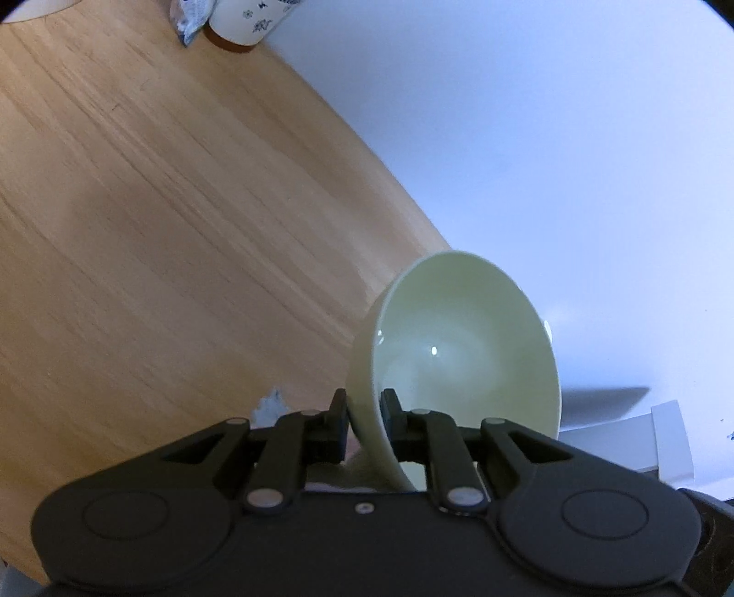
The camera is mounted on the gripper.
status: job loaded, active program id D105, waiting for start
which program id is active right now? the active program id is D105.
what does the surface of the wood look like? it's light brown with streaky grain lines running across it.
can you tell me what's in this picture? a dark gripper is holding the rim of a pale green bowl near a wooden surface, with a white surface beside it and a few partly visible items at the top.
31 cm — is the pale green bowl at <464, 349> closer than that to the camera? Yes
